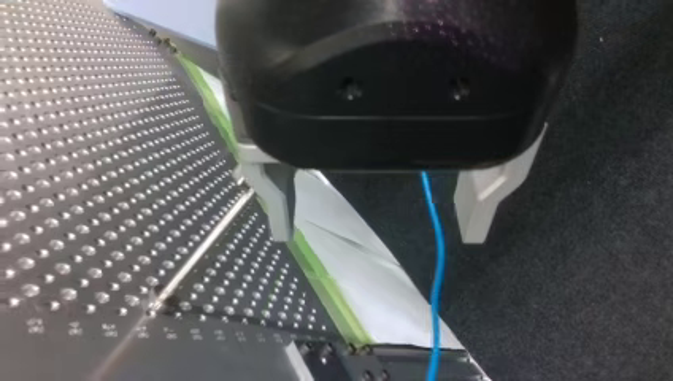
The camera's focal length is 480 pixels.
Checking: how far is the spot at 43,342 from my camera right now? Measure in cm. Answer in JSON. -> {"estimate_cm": 24.0}
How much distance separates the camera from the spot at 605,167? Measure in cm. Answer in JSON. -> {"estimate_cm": 69.6}
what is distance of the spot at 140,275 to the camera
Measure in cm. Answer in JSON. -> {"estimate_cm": 32.8}
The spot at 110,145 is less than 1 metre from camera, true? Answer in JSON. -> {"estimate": true}
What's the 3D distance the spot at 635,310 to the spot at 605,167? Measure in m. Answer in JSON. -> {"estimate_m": 0.204}
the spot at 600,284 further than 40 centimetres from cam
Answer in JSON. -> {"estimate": true}
